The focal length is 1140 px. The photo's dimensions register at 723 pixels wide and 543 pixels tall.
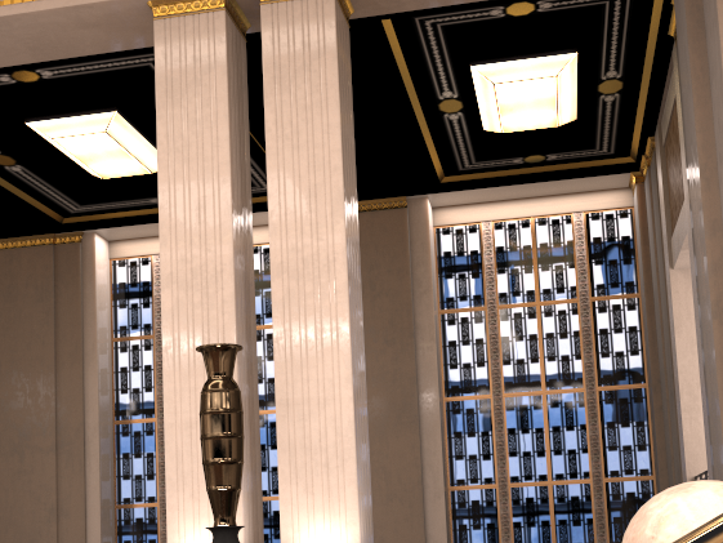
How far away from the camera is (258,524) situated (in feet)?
33.4

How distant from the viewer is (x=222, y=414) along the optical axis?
8477mm

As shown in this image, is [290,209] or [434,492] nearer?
[290,209]

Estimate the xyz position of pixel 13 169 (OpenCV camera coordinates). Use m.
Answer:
(-4.72, -1.37, 15.57)

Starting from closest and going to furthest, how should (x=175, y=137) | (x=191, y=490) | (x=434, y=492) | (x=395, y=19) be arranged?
(x=191, y=490), (x=175, y=137), (x=395, y=19), (x=434, y=492)

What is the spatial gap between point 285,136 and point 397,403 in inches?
271

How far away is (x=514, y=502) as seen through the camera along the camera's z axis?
54.0ft

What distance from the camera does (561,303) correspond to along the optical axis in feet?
55.8

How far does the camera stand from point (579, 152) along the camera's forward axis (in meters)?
16.1

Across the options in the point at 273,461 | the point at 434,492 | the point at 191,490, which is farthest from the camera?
the point at 273,461

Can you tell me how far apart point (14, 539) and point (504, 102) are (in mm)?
9865

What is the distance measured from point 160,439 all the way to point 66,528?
199 centimetres

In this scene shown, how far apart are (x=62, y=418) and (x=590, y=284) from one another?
8311 millimetres

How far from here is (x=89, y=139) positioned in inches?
556

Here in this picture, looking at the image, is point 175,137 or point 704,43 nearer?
point 704,43

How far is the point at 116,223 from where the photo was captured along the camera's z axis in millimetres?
17755

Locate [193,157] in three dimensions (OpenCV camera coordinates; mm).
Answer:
(-1535, -1023, 10551)

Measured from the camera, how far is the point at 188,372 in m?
10.1

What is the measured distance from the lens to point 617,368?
16.7 meters

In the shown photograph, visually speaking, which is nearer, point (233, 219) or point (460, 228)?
point (233, 219)

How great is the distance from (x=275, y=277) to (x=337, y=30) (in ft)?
7.66

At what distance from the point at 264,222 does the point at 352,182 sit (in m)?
7.44

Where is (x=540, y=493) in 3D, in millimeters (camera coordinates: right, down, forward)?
(2626, 3241, 16432)
